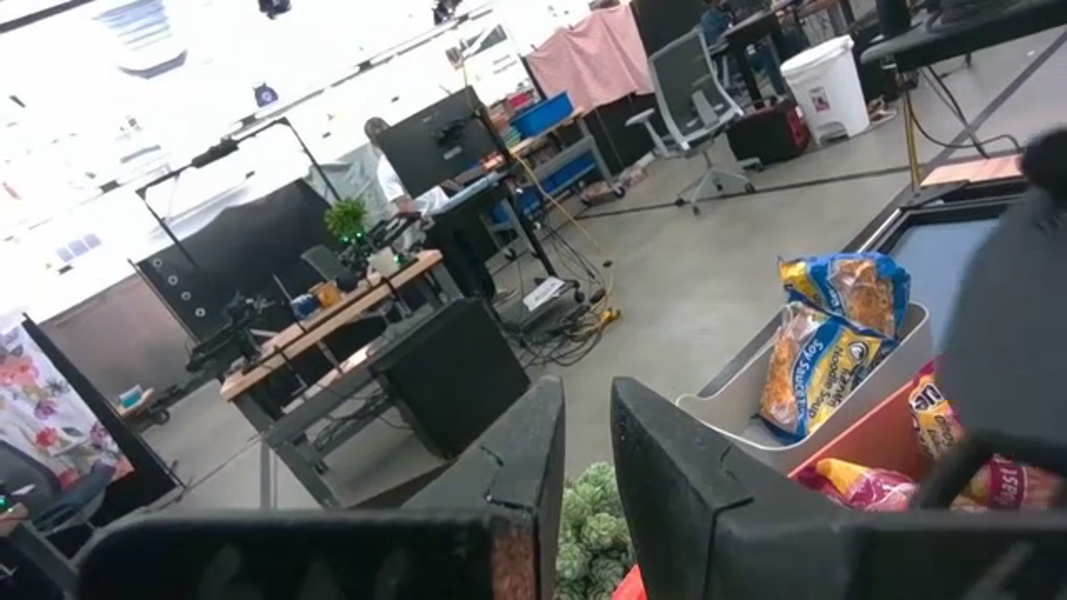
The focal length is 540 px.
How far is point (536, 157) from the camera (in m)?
5.166
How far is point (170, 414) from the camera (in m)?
4.795
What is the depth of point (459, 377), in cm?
262.7
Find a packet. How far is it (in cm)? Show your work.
Location: (851, 284)
Endpoints: (785, 260), (906, 303)
Apparent size = √((906 - 785)² + (303 - 260)²) = 128 px
Actual size ≈ 10.7 cm
Distance from the camera = focal length × actual size / apparent size = 540 × 10.7 / 128 = 45.1 cm
